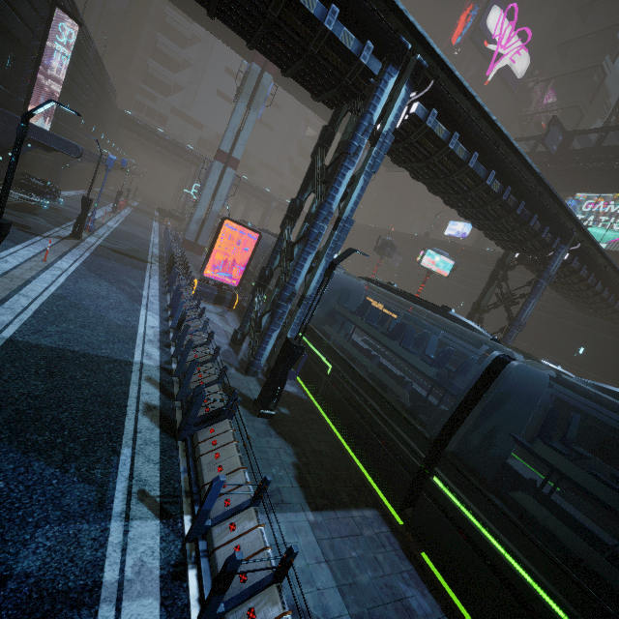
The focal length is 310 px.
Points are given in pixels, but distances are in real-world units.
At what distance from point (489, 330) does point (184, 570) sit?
33715 mm

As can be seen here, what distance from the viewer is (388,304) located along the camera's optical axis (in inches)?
1745

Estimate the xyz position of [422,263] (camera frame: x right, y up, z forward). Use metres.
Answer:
(8.87, 3.62, 24.36)

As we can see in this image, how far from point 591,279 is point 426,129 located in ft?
53.6

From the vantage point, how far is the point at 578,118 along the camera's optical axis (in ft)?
156

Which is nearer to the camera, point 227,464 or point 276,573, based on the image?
point 276,573

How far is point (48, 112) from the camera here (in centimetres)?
2209

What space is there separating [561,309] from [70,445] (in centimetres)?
3400

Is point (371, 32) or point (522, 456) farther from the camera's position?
point (522, 456)

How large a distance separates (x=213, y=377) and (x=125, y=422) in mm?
2433

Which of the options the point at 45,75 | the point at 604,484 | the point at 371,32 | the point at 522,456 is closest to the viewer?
the point at 604,484

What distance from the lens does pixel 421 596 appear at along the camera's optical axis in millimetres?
5969

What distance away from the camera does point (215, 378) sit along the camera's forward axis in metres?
8.69

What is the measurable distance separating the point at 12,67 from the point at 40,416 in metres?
19.9

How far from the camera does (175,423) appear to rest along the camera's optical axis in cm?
743

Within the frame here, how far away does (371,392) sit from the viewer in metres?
9.55

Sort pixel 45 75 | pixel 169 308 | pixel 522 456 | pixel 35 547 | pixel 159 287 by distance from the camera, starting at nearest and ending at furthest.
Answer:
pixel 35 547
pixel 522 456
pixel 169 308
pixel 159 287
pixel 45 75

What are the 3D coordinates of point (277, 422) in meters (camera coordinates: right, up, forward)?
(-0.98, -3.42, 9.41)

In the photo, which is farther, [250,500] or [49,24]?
[49,24]

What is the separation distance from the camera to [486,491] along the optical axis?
626 cm

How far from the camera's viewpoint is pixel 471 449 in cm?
741

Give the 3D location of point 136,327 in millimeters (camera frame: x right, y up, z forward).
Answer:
(-6206, -643, 11125)

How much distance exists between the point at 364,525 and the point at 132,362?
7.48 metres
